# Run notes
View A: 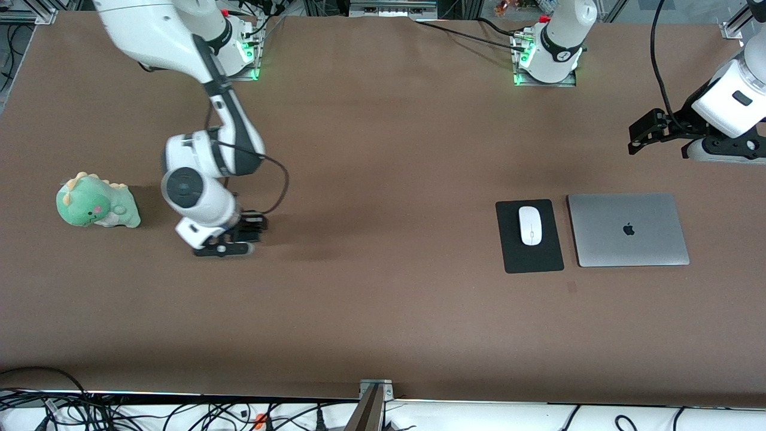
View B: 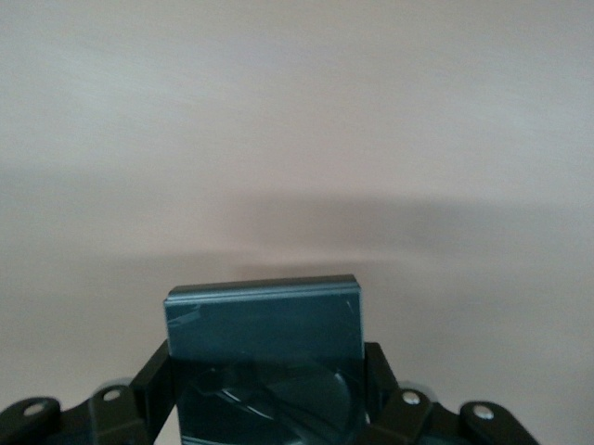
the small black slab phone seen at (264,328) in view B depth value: 130 millimeters
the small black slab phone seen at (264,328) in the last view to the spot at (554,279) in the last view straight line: 196 millimeters
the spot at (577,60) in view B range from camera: 198 millimeters
